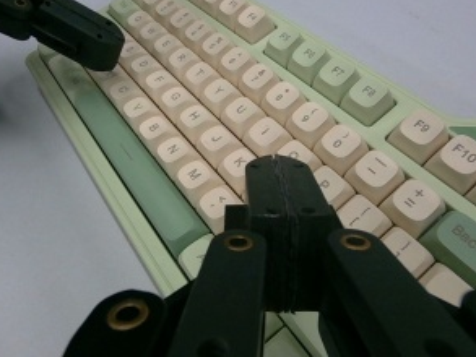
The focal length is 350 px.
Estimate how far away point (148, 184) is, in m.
0.159
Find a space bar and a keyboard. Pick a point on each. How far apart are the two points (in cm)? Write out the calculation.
Space bar: pixel (179, 227), depth ~ 14.3 cm
Keyboard: pixel (229, 90), depth ~ 18.5 cm
Offset across the image ~ 6.7 cm
Depth offset = 18.5 - 14.3 = 4.2 cm
Total distance = sqrt(offset across the image**2 + depth offset**2) = sqrt(6.7**2 + 4.2**2) = 7.9 cm
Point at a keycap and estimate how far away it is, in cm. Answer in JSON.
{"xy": [465, 247], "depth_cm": 12.0}
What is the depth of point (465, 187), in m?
0.135
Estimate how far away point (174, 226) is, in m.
0.144
